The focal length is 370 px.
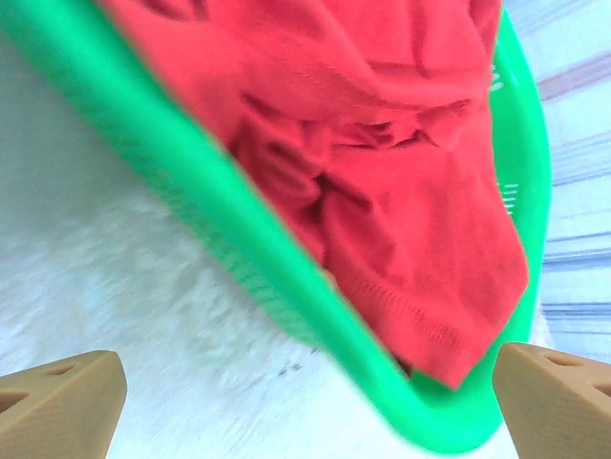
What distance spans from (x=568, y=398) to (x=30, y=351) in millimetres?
163

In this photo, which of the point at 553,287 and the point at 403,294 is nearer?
the point at 403,294

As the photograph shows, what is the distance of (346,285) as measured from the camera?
147mm

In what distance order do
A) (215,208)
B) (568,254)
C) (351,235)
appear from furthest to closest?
(568,254)
(351,235)
(215,208)

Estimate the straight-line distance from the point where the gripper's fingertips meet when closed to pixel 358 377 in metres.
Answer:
0.03

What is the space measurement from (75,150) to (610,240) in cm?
57.3

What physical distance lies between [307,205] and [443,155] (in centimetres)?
7.1

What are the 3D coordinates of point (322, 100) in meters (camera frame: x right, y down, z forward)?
(0.007, -0.041, 0.122)

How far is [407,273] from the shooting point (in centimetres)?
15.2

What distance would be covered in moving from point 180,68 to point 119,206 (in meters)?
0.09

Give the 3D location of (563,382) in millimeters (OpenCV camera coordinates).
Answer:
(50, 29, 70)

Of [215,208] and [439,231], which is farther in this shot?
[439,231]

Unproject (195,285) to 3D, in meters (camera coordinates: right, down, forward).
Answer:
(-0.051, 0.028, 0.179)

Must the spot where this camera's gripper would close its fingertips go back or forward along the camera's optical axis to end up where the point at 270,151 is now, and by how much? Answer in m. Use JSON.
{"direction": "forward", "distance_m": 0.032}

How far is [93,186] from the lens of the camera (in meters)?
0.16

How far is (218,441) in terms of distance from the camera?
17.3cm

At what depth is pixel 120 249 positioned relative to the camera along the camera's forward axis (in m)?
0.16

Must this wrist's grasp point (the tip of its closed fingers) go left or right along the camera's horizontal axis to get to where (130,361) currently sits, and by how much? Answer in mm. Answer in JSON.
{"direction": "left", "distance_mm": 73}

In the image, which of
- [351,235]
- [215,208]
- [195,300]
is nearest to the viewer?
[215,208]

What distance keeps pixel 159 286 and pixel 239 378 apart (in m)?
0.06

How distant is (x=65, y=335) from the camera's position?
14.2 cm

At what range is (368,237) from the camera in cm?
15.1

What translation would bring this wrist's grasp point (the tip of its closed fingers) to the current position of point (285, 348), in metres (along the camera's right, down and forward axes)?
(-0.010, 0.033, 0.113)

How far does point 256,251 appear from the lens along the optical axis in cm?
9.7

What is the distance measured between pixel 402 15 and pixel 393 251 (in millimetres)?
89

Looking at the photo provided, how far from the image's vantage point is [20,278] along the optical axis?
13.6cm

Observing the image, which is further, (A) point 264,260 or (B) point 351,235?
(B) point 351,235
